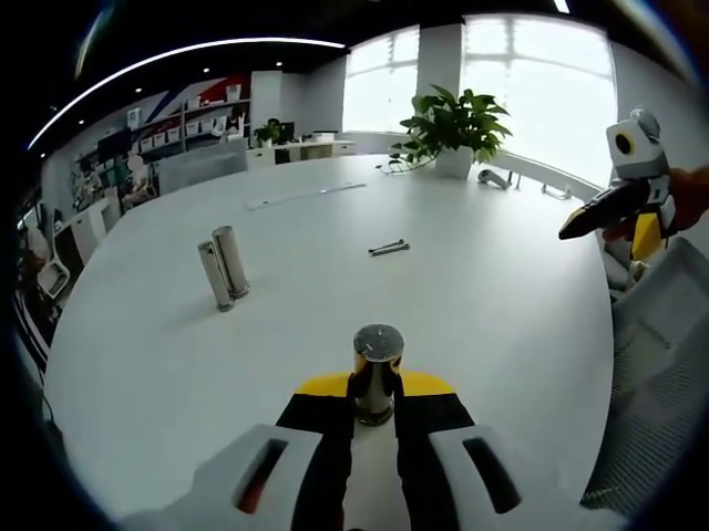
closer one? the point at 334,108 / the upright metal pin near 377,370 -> The upright metal pin near 377,370
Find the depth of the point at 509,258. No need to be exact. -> 29 centimetres
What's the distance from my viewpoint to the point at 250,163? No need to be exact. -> 227 centimetres
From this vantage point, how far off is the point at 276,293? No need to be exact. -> 20 centimetres
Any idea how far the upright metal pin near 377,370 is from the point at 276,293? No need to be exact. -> 15 centimetres
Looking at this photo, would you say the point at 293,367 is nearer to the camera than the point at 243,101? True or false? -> True
